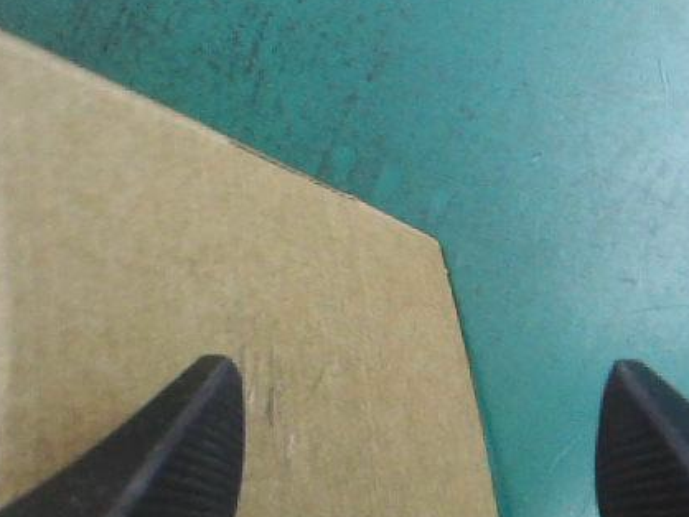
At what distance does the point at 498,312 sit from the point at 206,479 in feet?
0.57

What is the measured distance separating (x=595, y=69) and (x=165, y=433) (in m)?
0.21

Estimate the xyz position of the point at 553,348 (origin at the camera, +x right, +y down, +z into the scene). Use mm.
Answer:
(66, 29, 257)

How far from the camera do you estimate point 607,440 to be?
114mm

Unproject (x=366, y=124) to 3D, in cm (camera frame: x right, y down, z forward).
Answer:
(0.8, -4.9, 29.6)

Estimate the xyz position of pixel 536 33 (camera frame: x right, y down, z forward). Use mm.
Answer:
(65, -76, 269)

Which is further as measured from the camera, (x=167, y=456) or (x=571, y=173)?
(x=571, y=173)

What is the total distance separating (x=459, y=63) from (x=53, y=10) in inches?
7.78

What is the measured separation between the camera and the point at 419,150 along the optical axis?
0.29 meters

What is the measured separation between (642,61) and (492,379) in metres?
0.11

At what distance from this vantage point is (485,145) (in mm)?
274

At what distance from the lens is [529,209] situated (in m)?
0.27

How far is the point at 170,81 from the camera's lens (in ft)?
1.11

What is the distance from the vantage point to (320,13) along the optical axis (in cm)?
30.9

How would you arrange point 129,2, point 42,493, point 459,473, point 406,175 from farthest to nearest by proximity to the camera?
point 129,2 > point 406,175 > point 459,473 > point 42,493

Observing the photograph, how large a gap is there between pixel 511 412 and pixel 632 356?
42 millimetres

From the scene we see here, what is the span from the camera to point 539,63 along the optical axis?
0.27 m

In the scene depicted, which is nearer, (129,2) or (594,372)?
(594,372)

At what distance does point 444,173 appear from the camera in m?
0.28

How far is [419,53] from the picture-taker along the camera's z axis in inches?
11.37

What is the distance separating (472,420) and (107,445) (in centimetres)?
18.1

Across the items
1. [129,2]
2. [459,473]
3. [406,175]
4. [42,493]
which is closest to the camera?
[42,493]

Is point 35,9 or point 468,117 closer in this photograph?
point 468,117
